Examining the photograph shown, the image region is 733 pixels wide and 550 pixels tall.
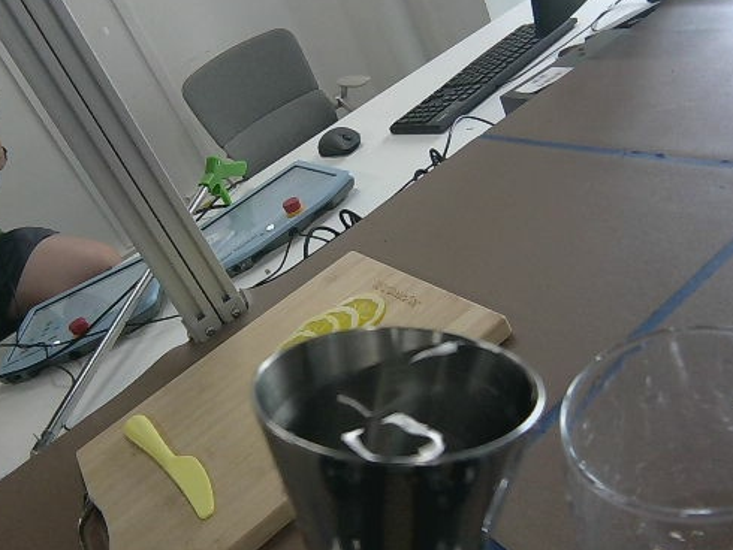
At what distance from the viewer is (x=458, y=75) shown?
1.428 metres

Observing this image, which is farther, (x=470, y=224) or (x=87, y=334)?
(x=87, y=334)

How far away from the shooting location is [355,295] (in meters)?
0.651

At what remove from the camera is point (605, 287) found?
54.4 cm

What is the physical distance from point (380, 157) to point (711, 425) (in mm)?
1091

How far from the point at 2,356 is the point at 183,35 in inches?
67.29

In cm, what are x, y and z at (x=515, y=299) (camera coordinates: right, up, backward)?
(12.2, -2.0, -57.8)

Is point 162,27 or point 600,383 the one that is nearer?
point 600,383

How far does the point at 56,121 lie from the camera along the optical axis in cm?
60.1

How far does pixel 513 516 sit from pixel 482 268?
0.269 meters

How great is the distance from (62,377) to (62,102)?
582 millimetres

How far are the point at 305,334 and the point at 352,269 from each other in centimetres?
11.3

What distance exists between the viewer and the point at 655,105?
757 mm

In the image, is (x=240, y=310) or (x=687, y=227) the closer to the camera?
(x=687, y=227)

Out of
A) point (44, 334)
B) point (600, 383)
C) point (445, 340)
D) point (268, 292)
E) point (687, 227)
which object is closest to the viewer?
point (600, 383)

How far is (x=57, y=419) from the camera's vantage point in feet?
2.958

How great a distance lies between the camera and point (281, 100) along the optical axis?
2.353 metres

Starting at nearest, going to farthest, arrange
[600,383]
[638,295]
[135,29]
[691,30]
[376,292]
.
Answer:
1. [600,383]
2. [638,295]
3. [376,292]
4. [691,30]
5. [135,29]

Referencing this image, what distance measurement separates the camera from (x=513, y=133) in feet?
2.790

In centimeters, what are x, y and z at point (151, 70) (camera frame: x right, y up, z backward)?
(-79.2, 75.4, -251.2)

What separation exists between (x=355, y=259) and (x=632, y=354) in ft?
1.696

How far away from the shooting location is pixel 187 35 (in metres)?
2.550

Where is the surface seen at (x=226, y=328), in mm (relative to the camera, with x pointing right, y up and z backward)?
(-146, -55, -724)
